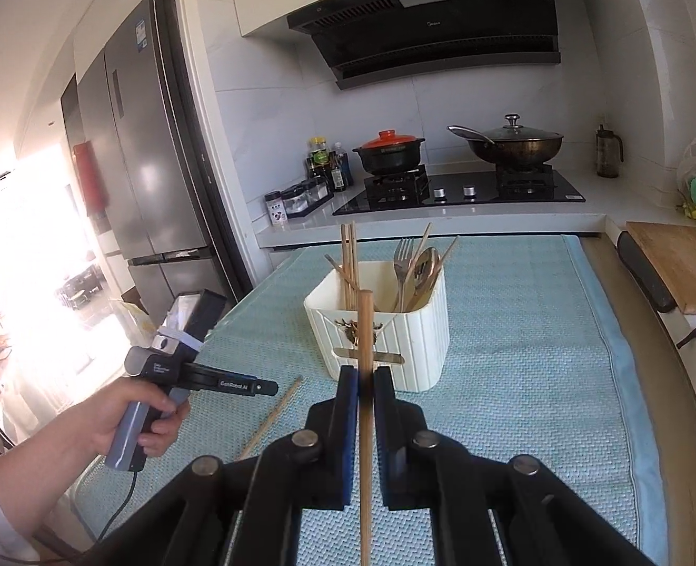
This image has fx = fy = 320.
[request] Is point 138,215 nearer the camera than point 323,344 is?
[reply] No
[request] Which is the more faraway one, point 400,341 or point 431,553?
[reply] Point 400,341
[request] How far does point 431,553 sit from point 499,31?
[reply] 51.3 inches
